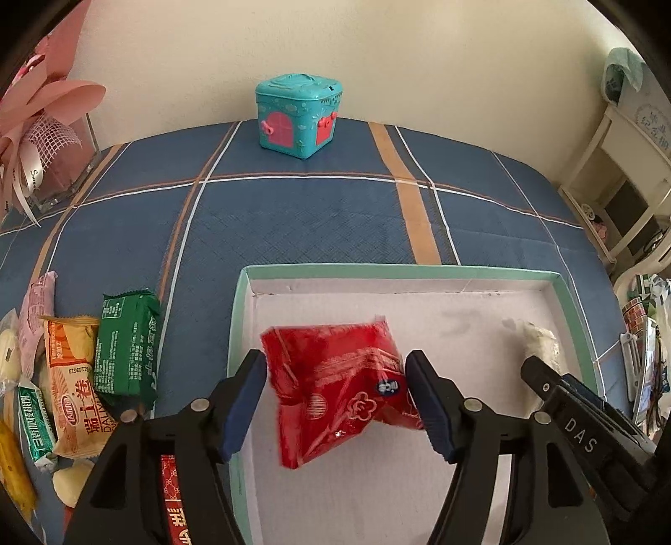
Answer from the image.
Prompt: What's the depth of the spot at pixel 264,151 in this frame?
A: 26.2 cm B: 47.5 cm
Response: A: 26.2 cm

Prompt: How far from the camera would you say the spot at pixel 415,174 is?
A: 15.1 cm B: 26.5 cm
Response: B: 26.5 cm

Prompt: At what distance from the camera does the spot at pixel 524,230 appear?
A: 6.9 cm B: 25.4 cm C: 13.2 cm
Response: B: 25.4 cm

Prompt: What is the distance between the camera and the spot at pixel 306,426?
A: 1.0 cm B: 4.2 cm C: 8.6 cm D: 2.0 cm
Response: C: 8.6 cm

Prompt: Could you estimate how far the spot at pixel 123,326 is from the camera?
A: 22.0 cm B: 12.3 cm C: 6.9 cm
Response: B: 12.3 cm

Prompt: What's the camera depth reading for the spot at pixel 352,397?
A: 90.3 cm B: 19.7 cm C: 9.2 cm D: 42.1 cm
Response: C: 9.2 cm

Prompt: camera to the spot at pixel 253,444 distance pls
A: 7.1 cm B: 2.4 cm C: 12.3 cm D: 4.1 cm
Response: C: 12.3 cm

